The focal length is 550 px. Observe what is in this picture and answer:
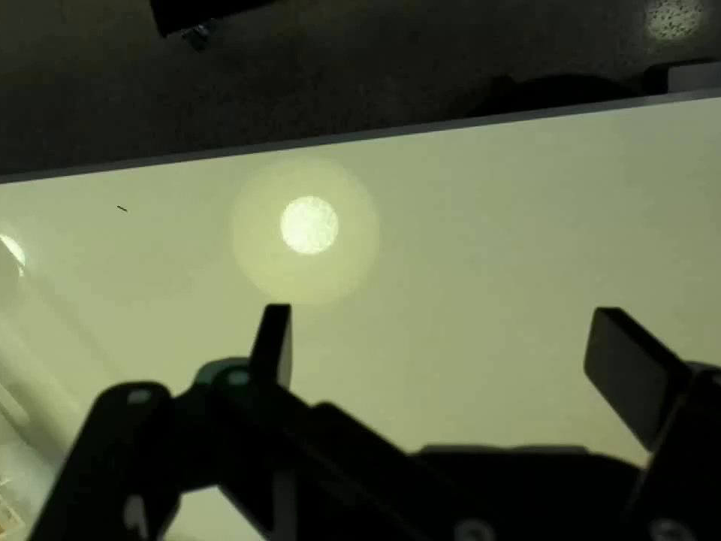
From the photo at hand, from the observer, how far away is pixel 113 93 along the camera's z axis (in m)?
1.246

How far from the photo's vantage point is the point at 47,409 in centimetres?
58.0

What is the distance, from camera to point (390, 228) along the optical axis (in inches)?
19.18

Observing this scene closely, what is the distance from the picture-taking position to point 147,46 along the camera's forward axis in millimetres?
1208

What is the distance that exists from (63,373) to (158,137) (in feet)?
2.751

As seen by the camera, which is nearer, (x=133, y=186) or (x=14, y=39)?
(x=133, y=186)

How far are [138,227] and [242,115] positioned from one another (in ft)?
2.621

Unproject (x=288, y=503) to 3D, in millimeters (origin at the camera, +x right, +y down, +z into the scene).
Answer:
(-13, 41, 97)

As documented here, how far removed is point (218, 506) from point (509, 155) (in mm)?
482

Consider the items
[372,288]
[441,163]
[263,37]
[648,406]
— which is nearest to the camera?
[648,406]

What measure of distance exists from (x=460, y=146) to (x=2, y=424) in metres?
0.542

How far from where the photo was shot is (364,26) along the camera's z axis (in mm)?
1158

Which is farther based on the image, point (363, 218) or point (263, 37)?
point (263, 37)

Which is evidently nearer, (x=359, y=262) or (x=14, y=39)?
(x=359, y=262)

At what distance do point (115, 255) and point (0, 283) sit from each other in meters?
0.130

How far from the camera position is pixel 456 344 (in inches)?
20.44

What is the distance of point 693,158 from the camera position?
0.451 meters

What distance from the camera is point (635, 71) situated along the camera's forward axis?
44.94 inches

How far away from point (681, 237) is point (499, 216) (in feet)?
0.491

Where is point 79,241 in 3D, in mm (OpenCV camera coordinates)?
(-268, -28, 513)

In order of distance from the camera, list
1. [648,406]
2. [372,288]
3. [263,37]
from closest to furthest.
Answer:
[648,406] < [372,288] < [263,37]

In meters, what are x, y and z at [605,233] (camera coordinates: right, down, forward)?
(0.206, -0.031, 0.475)

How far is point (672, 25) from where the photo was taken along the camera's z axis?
3.644 ft
